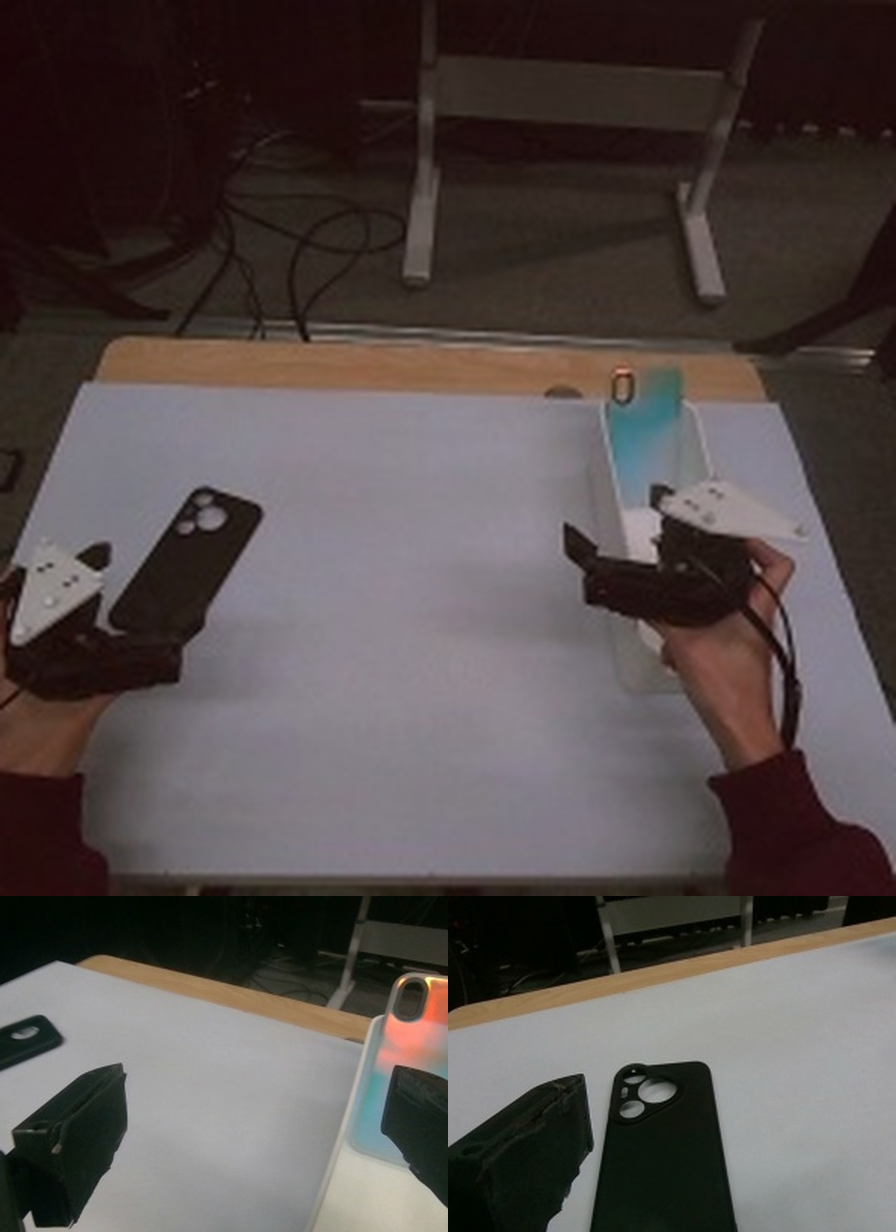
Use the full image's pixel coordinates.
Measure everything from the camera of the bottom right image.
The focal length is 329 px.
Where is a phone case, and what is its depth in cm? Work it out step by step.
Location: (661, 1160)
Edges: (602, 1159), (723, 1159)
Apparent size = 723 - 602 = 121 px
Physical size ≈ 7.6 cm
Distance from the camera = focal length · physical size / apparent size = 329 · 7.6 / 121 = 20.7 cm
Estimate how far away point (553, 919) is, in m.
1.418
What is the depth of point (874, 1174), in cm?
20.7
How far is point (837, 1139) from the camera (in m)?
0.227
